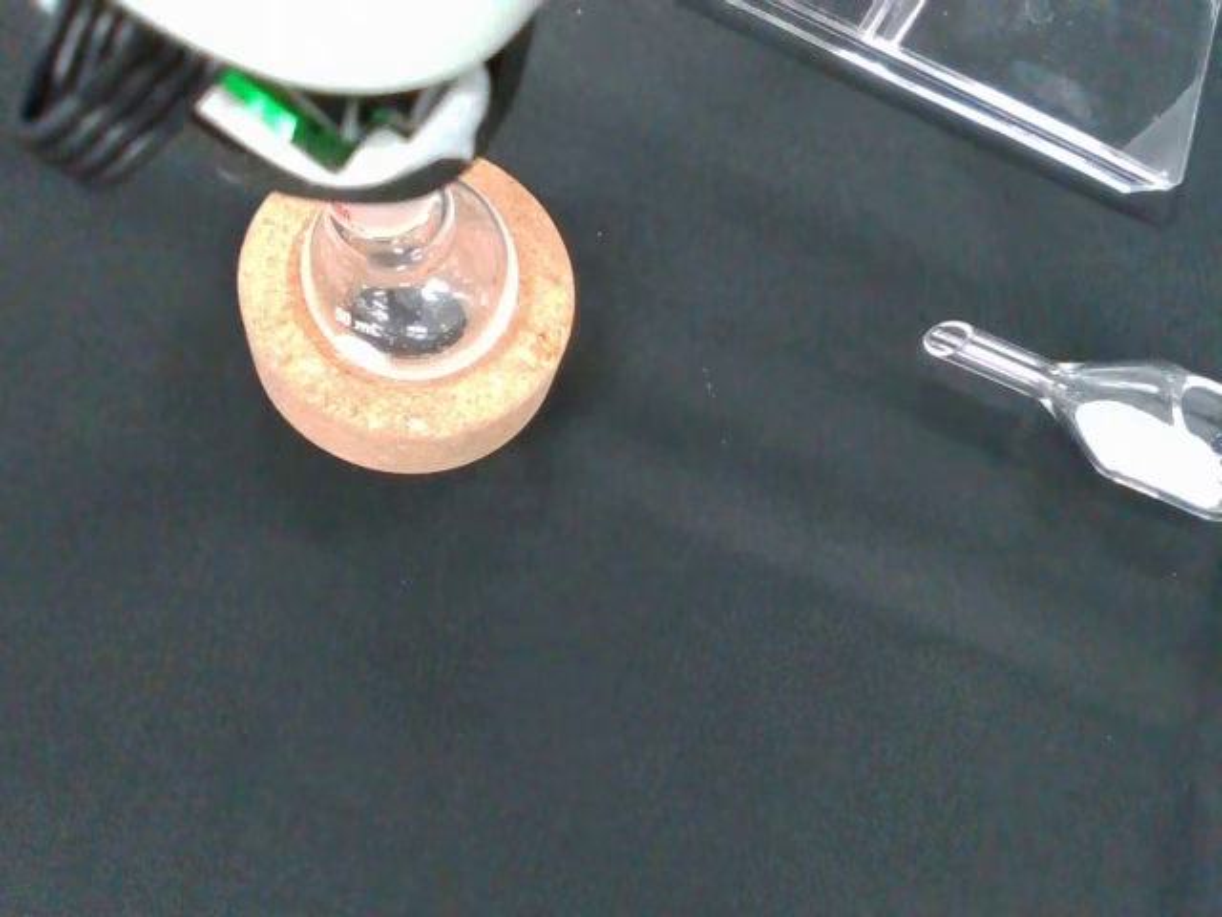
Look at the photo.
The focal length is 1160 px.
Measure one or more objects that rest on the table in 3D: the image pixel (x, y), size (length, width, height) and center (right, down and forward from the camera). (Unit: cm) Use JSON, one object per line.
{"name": "cork ring stand", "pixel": [363, 419], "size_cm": [7.7, 6.7, 3.2], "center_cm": [-4.9, -3.1, 29.0]}

